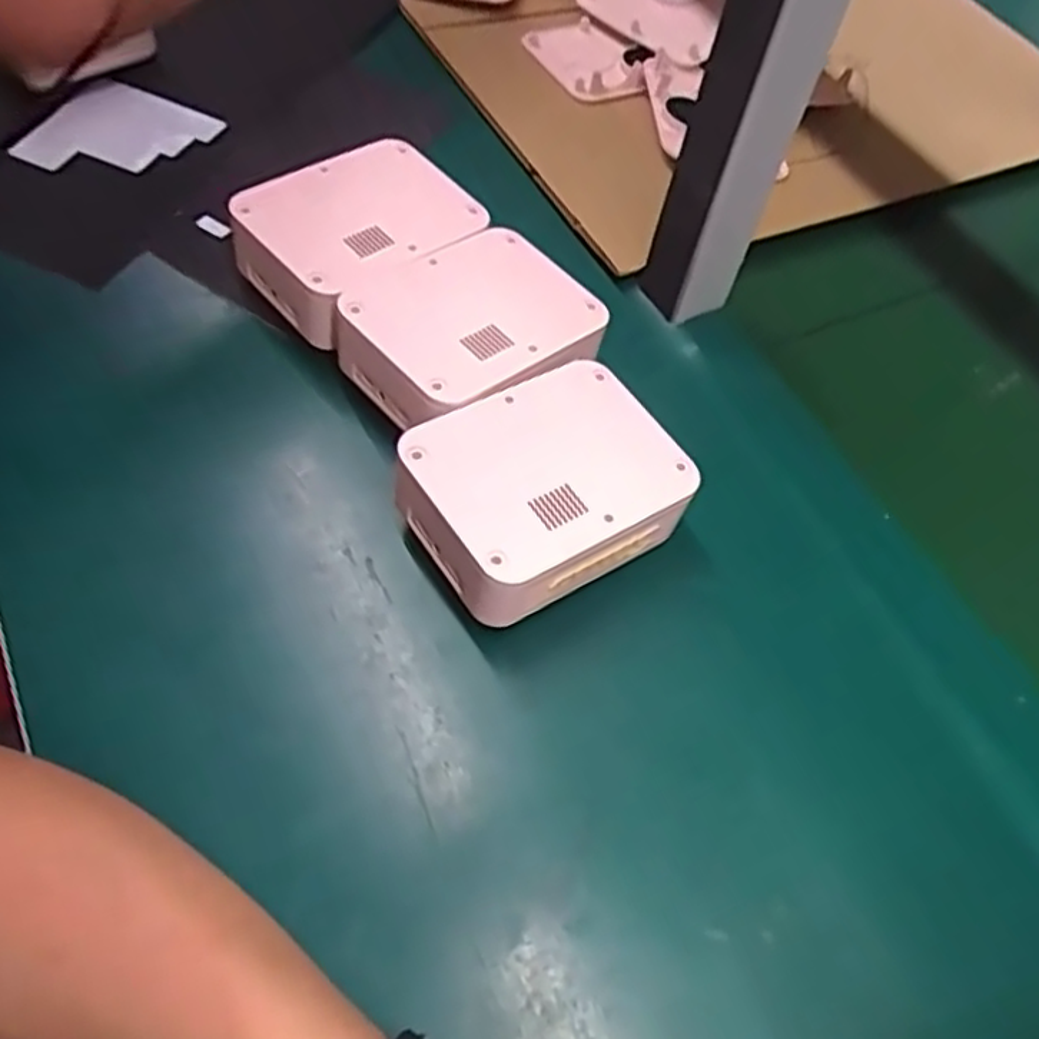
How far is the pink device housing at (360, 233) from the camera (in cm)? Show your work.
Edge pixels: (259, 293), (429, 159)
Physical size ~ 13.0 cm
Apparent size = sqrt((429 - 259)**2 + (293 - 159)**2) = 216 px
Focal length ~ 890 px
Depth = focal length * physical size / apparent size = 890 * 13.0 / 216 = 53.6 cm
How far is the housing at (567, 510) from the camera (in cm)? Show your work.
Edge pixels: (425, 551), (660, 424)
Physical size ~ 13.5 cm
Apparent size = sqrt((660 - 425)**2 + (551 - 424)**2) = 267 px
Depth = focal length * physical size / apparent size = 890 * 13.5 / 267 = 45.0 cm
